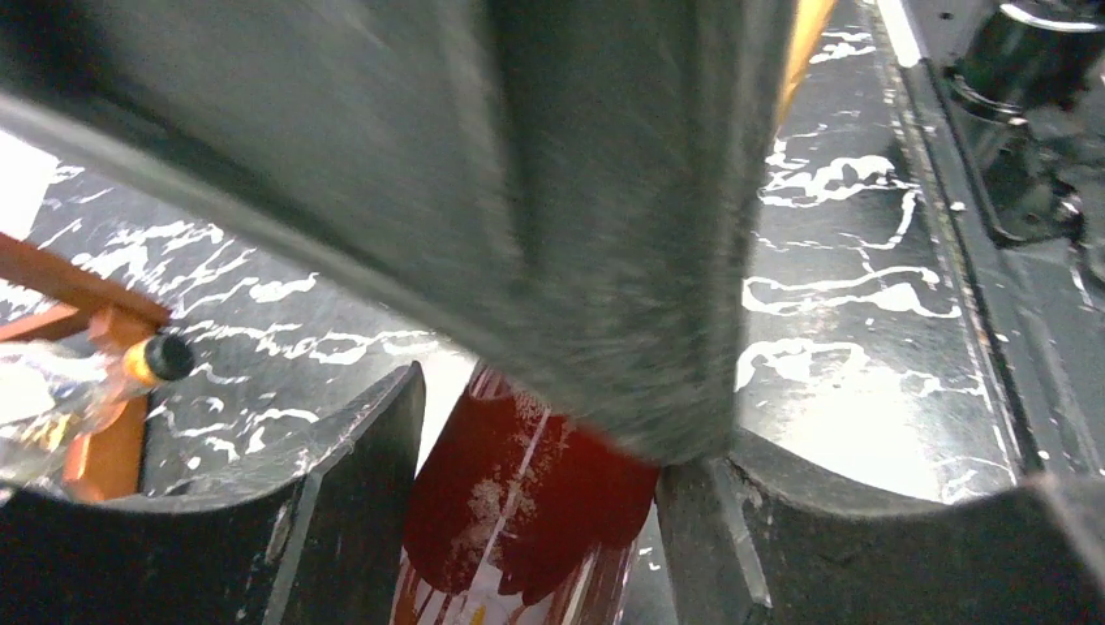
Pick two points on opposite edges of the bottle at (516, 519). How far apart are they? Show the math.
True size ≈ 4.5 cm
Edges: (413, 486), (624, 553)
Size in pixels = √((624 - 413)² + (553 - 486)²) = 221 px
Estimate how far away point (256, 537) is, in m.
0.06
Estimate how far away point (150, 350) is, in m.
0.33
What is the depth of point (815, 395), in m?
0.27
